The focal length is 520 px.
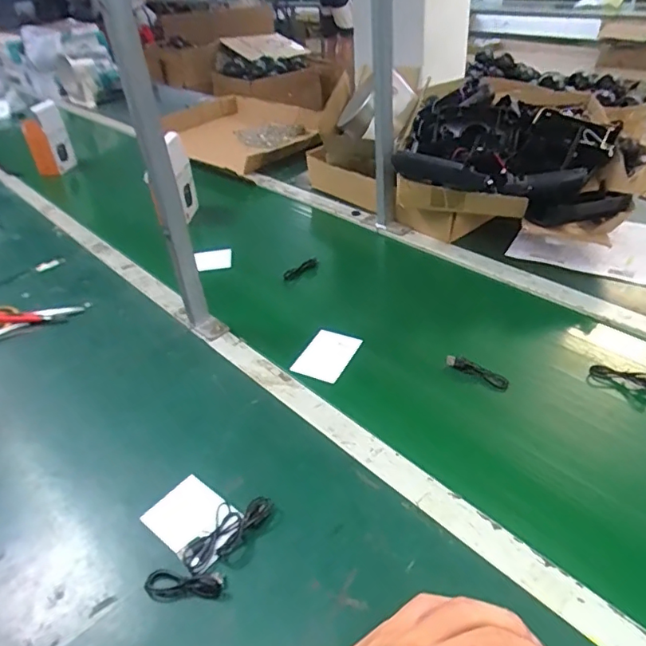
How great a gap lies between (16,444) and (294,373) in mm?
361

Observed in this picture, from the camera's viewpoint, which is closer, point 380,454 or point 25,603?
point 25,603

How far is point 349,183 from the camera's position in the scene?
120.5 centimetres

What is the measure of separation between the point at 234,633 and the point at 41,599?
0.611ft

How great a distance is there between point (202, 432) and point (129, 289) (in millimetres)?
377

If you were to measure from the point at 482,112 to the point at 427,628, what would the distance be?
907 mm

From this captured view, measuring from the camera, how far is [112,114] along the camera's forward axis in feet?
6.108

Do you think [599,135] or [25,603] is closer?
[25,603]

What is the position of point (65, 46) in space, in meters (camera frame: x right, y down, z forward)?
(-0.989, -1.063, 2.004)

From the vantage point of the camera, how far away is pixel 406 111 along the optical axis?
40.42 inches

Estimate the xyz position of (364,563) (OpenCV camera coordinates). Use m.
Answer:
(0.039, 0.229, 0.497)

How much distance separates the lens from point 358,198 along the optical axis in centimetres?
122.3

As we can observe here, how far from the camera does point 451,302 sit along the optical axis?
870mm

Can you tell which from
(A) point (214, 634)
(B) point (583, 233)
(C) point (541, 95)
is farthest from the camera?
(C) point (541, 95)

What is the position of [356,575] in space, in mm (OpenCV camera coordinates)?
(31, 237, 490)

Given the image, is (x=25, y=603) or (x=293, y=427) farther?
(x=293, y=427)

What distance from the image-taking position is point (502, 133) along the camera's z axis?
0.933 meters

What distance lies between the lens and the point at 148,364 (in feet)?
2.503

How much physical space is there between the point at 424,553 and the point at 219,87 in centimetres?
259.2

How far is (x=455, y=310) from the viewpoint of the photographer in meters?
0.857

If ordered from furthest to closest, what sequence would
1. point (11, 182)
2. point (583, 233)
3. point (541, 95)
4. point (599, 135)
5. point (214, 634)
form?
point (11, 182), point (541, 95), point (599, 135), point (583, 233), point (214, 634)

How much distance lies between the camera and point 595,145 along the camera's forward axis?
94.6cm

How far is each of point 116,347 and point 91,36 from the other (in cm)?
185.4
